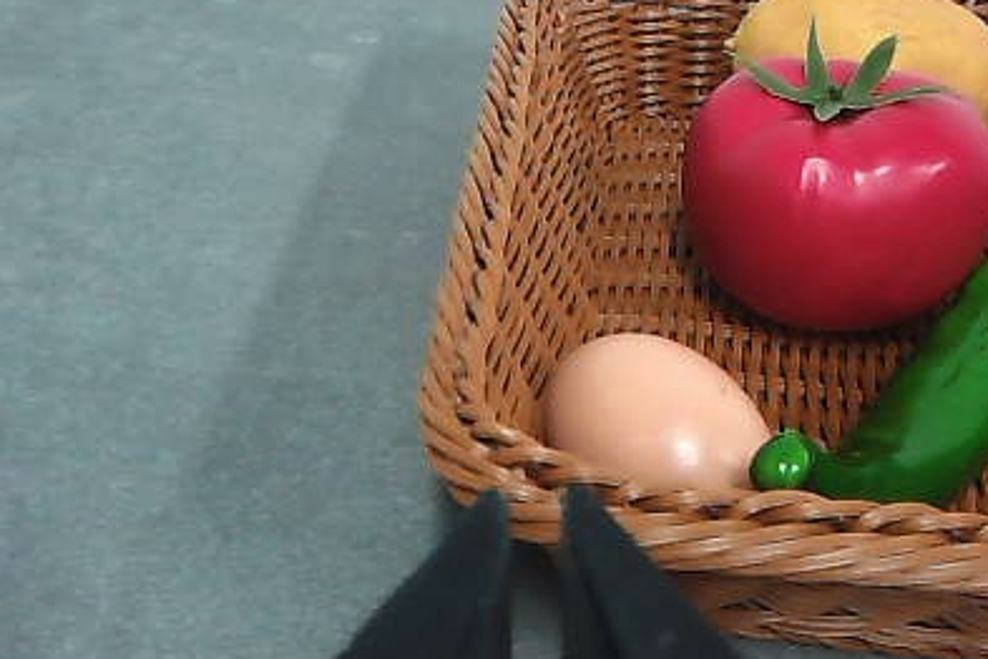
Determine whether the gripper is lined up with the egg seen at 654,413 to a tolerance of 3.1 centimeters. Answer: No
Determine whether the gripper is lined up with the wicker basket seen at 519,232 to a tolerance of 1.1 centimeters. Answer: No
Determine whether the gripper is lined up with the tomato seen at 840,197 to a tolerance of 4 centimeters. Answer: No
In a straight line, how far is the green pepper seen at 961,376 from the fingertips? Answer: 19.2 centimeters
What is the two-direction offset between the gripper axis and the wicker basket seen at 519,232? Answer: Left by 0.6 centimeters, then down by 2.6 centimeters
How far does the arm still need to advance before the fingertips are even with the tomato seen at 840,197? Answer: 18.6 centimeters
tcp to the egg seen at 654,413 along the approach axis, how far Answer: 12.1 centimeters
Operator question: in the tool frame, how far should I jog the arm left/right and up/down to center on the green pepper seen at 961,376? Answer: Right by 10.4 centimeters, then down by 5.8 centimeters
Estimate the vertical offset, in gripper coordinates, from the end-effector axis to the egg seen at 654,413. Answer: Down by 5.3 centimeters
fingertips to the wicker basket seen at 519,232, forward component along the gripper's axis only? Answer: 16.7 centimeters
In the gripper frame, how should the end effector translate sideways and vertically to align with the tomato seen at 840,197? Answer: Right by 8.0 centimeters, then down by 2.3 centimeters
